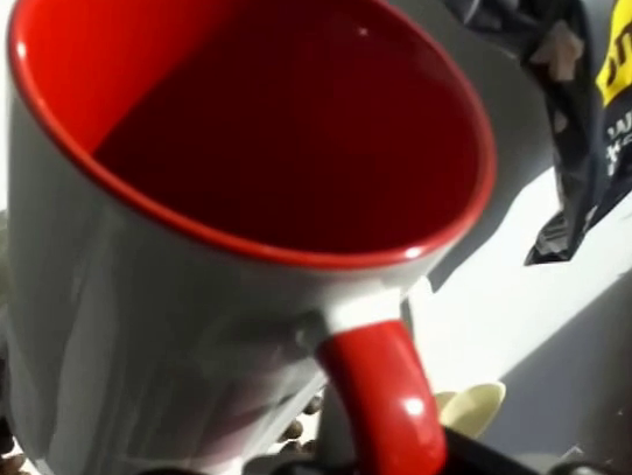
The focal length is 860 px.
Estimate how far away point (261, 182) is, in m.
0.184
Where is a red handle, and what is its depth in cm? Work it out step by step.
Position in the image: (366, 356)
Edges: (352, 427), (432, 402)
Size in pixels = √((432 - 352)² + (427 - 402)²) = 84 px
Physical size ≈ 1.3 cm
Depth = focal length × physical size / size in pixels = 860 × 1.3 / 84 = 13.3 cm
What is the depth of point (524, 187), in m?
0.355
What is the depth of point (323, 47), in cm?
16.7
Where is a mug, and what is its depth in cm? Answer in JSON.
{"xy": [252, 140], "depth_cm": 18.0}
